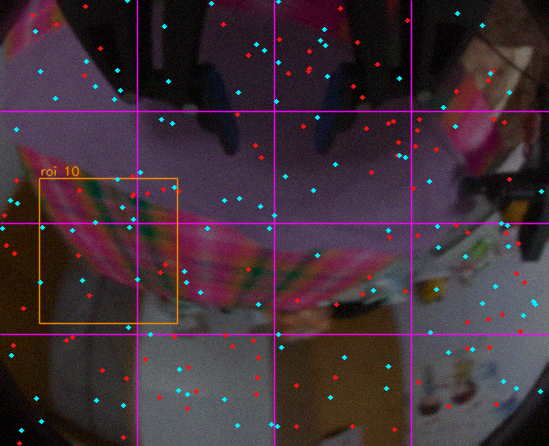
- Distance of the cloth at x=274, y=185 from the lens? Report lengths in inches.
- 8.0 inches.
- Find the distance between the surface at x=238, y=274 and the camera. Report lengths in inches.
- 15.6 inches.
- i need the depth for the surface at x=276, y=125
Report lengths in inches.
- 6.4 inches.
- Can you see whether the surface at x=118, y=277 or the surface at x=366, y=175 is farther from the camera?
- The surface at x=118, y=277.
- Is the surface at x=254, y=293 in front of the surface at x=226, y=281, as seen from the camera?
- No.
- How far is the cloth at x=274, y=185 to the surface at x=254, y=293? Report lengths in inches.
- 15.0 inches.
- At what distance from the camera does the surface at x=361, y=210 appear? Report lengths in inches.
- 9.3 inches.
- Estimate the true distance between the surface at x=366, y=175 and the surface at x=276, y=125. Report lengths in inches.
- 4.2 inches.
